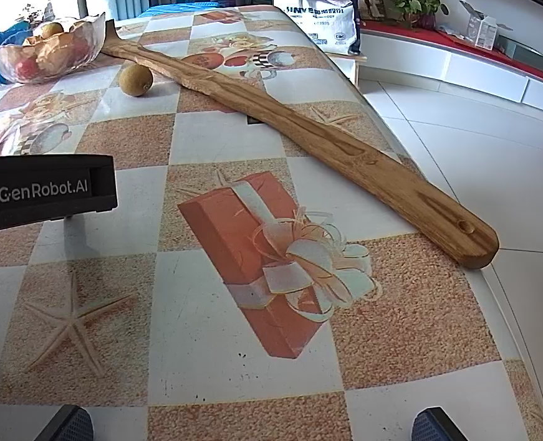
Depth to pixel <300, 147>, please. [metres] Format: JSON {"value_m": 0.217}
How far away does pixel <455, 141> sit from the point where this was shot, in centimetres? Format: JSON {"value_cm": 142.8}
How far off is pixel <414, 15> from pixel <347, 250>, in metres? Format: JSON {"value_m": 2.031}
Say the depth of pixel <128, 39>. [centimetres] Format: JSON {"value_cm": 41.3}
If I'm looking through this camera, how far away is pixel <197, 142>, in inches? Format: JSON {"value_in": 8.7}
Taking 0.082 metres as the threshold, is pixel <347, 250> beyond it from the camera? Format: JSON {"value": true}
